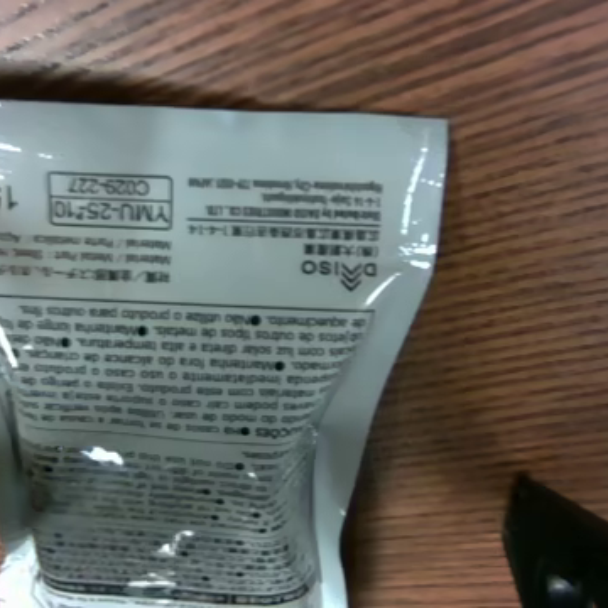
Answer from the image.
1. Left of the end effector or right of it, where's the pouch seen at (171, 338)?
left
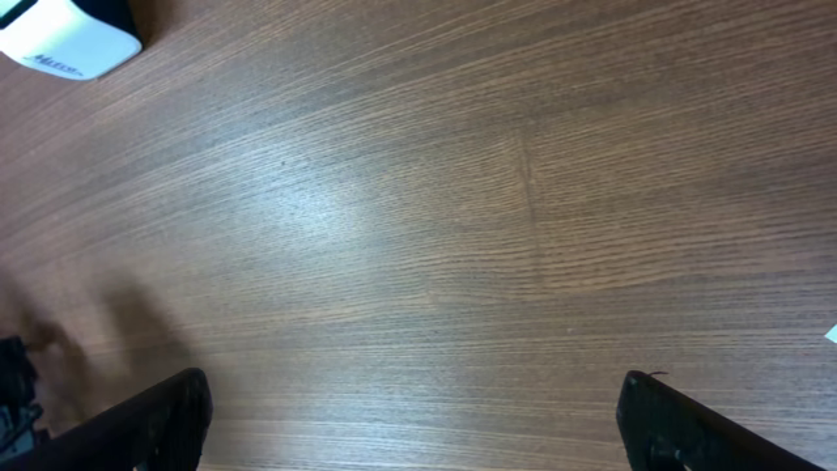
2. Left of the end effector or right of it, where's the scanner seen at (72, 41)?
left
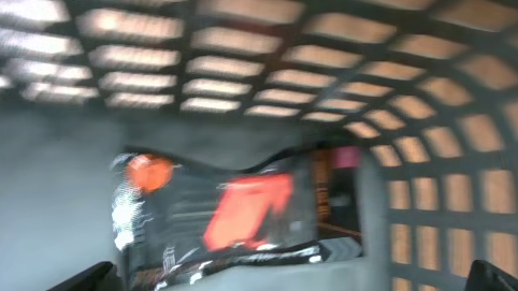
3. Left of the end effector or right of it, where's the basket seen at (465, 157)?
right
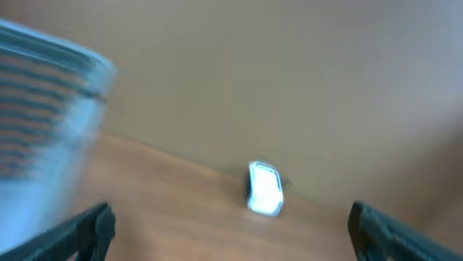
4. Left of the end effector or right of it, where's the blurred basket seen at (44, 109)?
left
